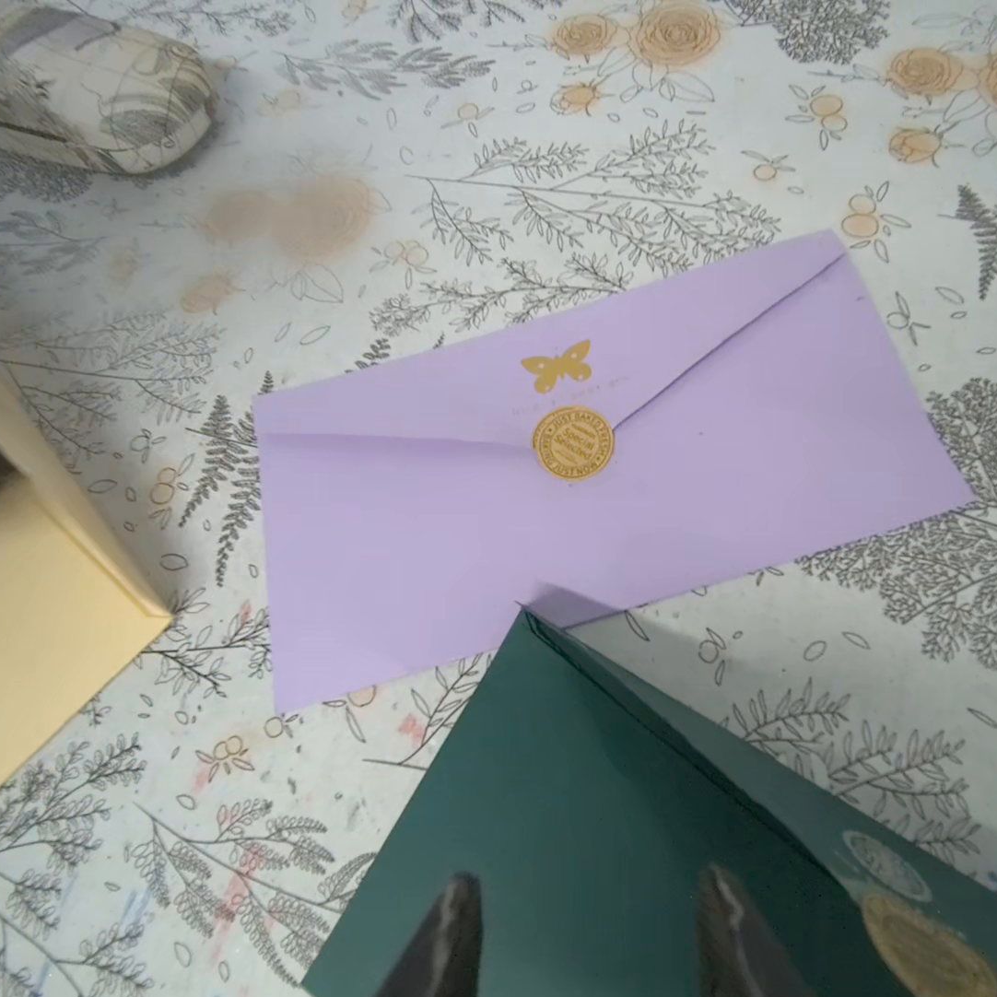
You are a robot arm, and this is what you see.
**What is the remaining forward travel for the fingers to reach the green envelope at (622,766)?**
The green envelope at (622,766): 6.7 centimetres.

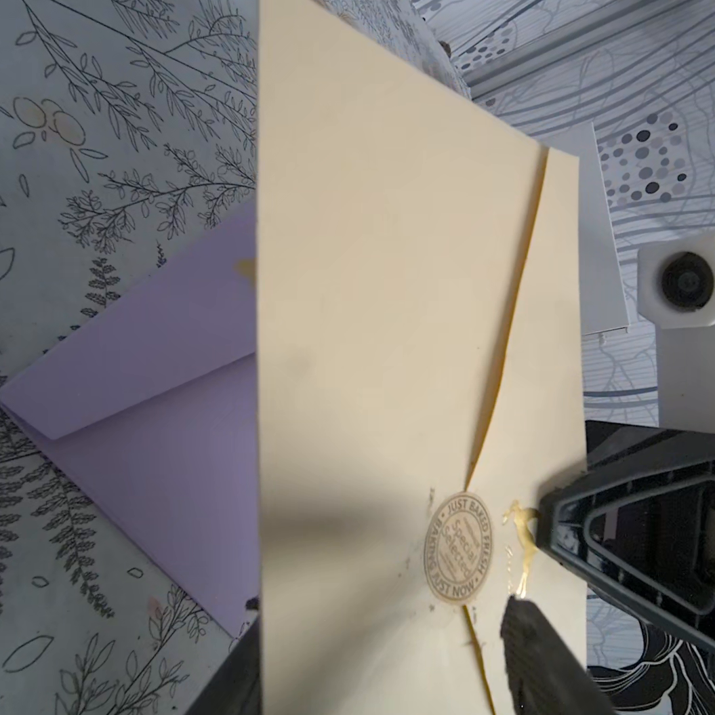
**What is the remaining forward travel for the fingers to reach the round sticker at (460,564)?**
The round sticker at (460,564): 1.9 centimetres.

